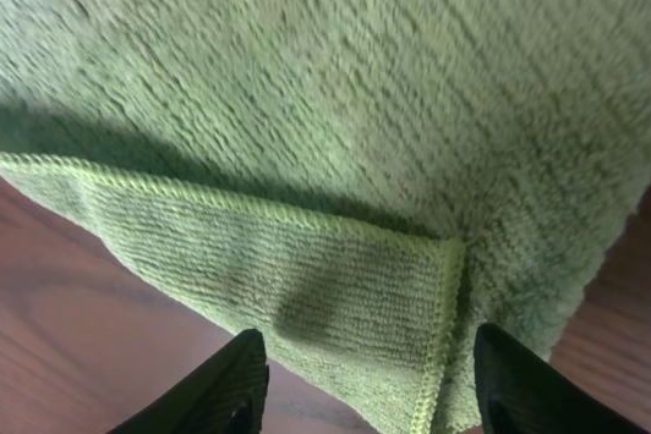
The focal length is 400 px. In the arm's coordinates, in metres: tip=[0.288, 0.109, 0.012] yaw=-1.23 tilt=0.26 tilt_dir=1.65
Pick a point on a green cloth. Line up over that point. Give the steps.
Green cloth: at (294, 142)
Spot straight below the gripper: (370, 334)
Gap right in the picture ≈ -0.023 m
Gap up in the picture ≈ 0.046 m
Picture right, in the arm's axes = (cos(yaw), sin(yaw)) = (cos(-1.23), sin(-1.23)) = (0.334, -0.942)
Picture up, in the arm's axes = (-sin(yaw), cos(yaw)) = (0.942, 0.334)
Move = gap right × picture right + gap up × picture up = -0.023 × (0.334, -0.942) + 0.046 × (0.942, 0.334) = (0.036, 0.037) m
Target = tip + move = (0.288, 0.109) + (0.036, 0.037) = (0.324, 0.146) m
Distance to move = √(0.036² + 0.037²) = 0.052 m
Lined up before the move (within 0.02 m)? 0.052 ≥ 0.02, so no
